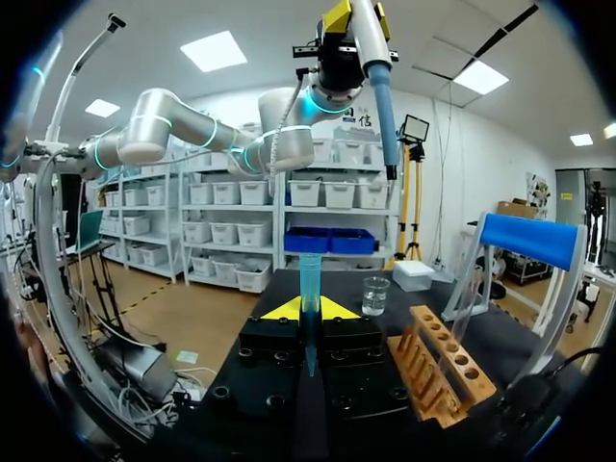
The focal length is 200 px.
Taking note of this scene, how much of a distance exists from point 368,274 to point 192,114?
0.790 metres

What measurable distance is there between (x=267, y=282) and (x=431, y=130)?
2828 mm

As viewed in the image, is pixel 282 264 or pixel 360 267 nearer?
pixel 282 264

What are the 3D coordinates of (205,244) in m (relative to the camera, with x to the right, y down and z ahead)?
(-1.157, 0.218, 1.984)

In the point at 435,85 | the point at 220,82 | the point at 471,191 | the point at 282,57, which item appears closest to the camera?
the point at 282,57

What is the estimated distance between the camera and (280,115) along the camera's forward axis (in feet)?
1.133

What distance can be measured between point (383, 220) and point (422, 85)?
193.8 centimetres

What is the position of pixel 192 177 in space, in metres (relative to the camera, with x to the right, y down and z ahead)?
(-1.571, -0.623, 2.300)

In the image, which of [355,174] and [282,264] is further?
[355,174]

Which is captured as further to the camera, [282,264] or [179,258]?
[179,258]

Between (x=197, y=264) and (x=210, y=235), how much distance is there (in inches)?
15.32

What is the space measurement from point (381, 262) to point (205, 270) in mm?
2080

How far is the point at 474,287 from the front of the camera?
176 millimetres

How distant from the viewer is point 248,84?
2212 mm

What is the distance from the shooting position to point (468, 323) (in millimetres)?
341

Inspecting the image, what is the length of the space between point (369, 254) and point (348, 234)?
1.511ft

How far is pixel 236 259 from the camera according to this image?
7.300ft

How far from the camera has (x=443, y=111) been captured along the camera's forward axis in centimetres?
216.8

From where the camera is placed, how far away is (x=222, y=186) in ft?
6.401

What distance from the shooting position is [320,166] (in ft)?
5.949

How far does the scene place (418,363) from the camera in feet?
0.784

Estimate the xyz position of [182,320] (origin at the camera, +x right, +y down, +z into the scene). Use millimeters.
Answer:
(-1140, 836, 1373)

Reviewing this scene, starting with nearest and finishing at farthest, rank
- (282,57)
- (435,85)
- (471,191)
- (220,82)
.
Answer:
1. (282,57)
2. (435,85)
3. (220,82)
4. (471,191)
